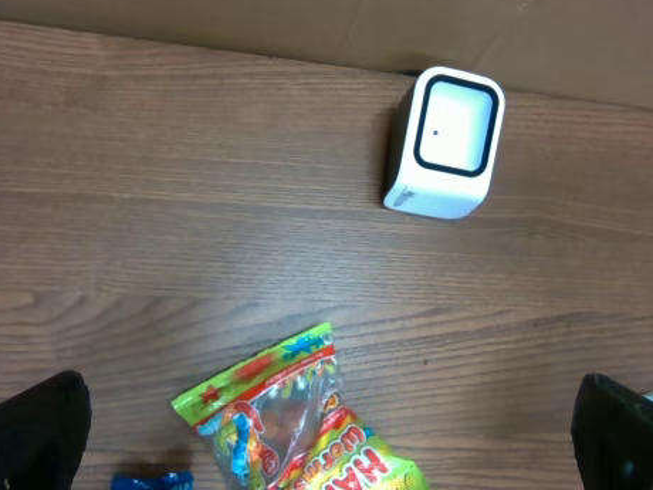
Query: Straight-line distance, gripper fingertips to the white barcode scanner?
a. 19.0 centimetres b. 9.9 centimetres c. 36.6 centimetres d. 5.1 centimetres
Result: c. 36.6 centimetres
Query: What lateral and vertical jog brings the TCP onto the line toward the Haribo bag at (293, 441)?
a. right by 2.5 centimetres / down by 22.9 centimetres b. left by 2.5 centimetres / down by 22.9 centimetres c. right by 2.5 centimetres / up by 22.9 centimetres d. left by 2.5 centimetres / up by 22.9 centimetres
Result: b. left by 2.5 centimetres / down by 22.9 centimetres
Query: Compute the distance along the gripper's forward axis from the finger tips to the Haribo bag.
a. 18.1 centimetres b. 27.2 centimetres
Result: a. 18.1 centimetres
